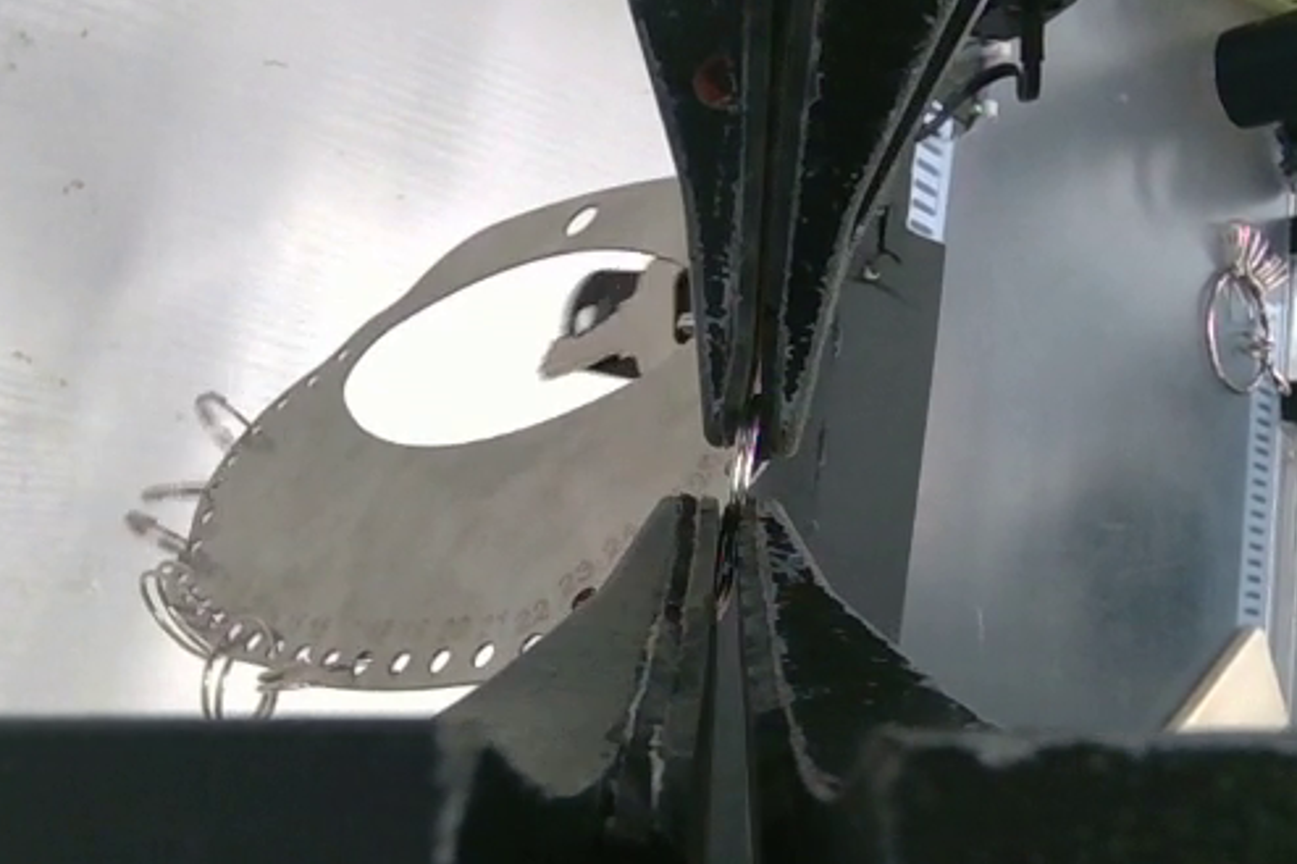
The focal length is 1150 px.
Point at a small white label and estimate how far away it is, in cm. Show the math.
Pixel: (935, 203)
Opposite edges: (923, 238), (935, 131)
Size in the image = sqrt((935 - 923)^2 + (238 - 131)^2) = 108 px
Actual size: about 5.6 cm
Distance from the camera = focal length * actual size / size in the image = 1150 * 5.6 / 108 = 59.6 cm
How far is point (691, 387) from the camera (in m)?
0.191
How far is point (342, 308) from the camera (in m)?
0.376
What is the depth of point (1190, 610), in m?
0.712
